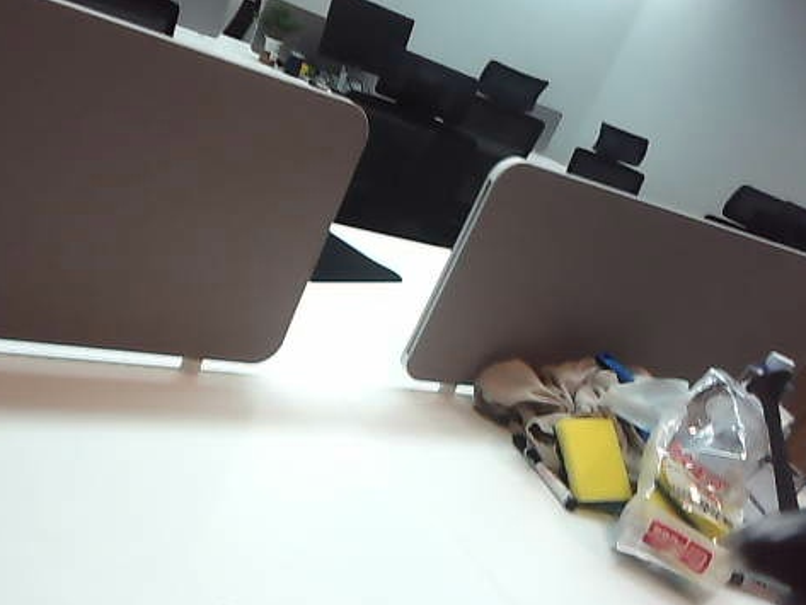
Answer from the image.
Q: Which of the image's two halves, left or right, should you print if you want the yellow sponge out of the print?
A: Left.
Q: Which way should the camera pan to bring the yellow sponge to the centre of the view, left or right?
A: Right.
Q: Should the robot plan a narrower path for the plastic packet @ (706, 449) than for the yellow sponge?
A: No.
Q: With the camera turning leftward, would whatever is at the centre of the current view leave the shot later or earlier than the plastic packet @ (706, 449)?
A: Later.
